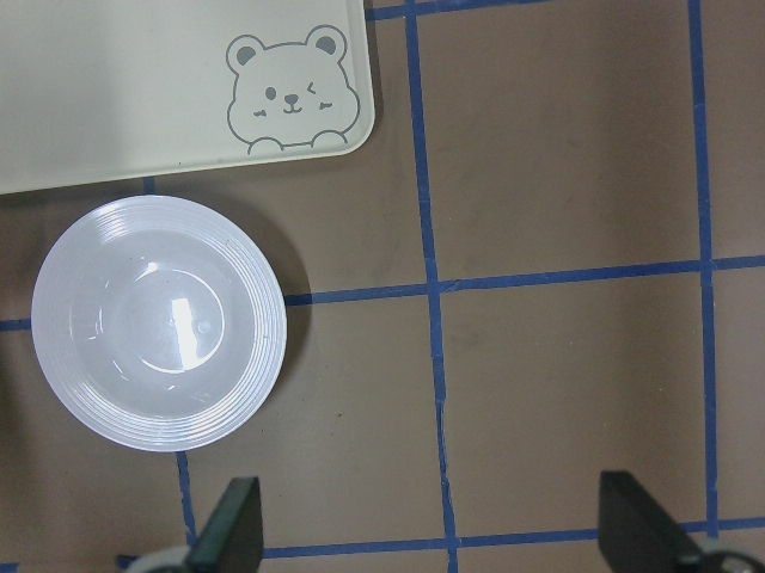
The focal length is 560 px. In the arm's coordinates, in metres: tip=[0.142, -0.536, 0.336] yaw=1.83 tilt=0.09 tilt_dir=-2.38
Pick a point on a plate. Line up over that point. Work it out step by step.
Plate: pixel (160, 316)
Going straight down, the gripper lands at: (417, 338)
Offset right in the image ~ -0.231 m
Offset up in the image ~ 0.025 m
Image right, in the arm's axes = (cos(yaw), sin(yaw)) = (cos(1.83), sin(1.83)) = (-0.256, 0.967)
Image up, in the arm's axes = (-sin(yaw), cos(yaw)) = (-0.967, -0.256)
Move = offset right * image right + offset up * image up = -0.231 * (-0.256, 0.967) + 0.025 * (-0.967, -0.256) = (0.035, -0.230) m
Goal = tip + move = (0.142, -0.536) + (0.035, -0.230) = (0.177, -0.766) m
Distance to move = sqrt(0.035**2 + (-0.230)**2) = 0.233 m
Already lined up (within 0.02 m)? 0.233 >= 0.02, so no
